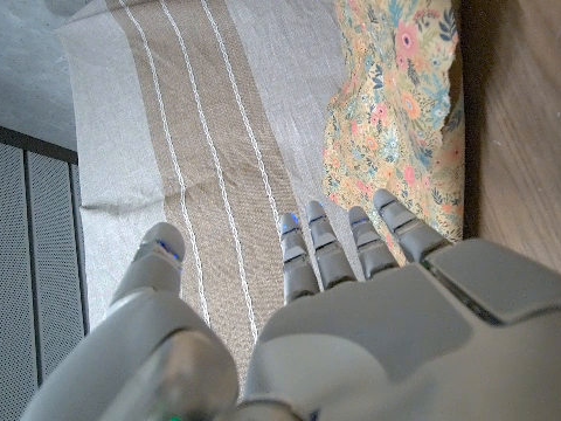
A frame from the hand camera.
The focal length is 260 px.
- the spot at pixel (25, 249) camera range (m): 1.29
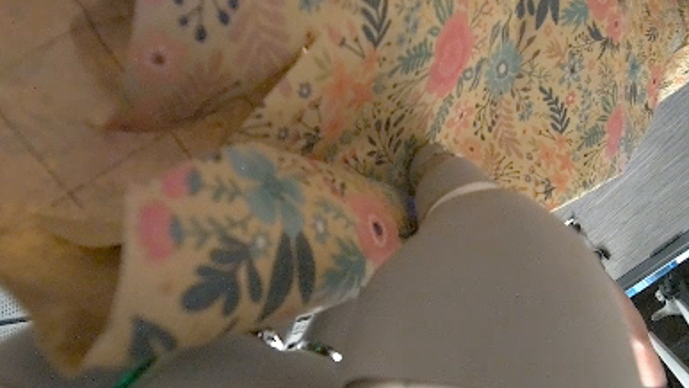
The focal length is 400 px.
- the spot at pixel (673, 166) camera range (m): 1.54
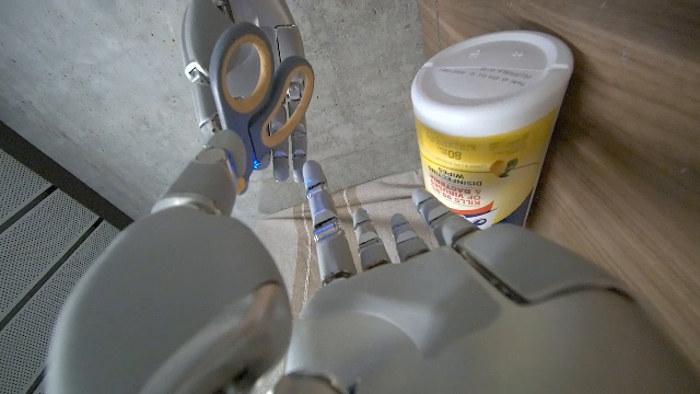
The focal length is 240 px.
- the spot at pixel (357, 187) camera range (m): 1.07
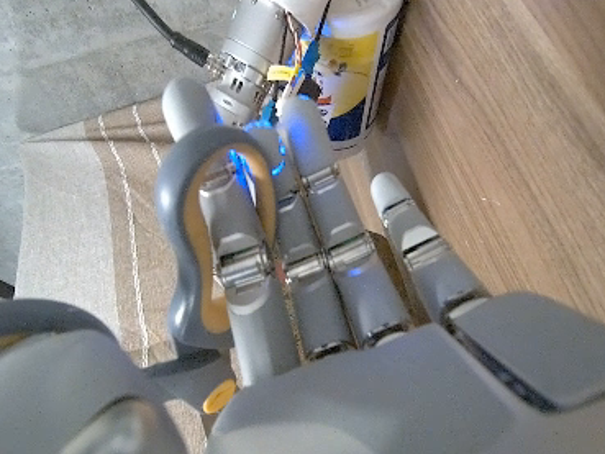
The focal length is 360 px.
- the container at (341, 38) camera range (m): 0.33
